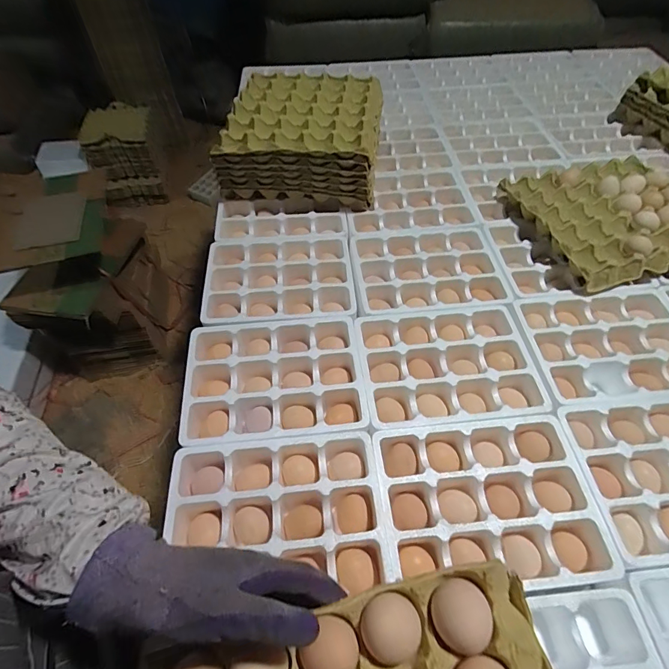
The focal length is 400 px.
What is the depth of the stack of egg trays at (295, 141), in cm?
81.3
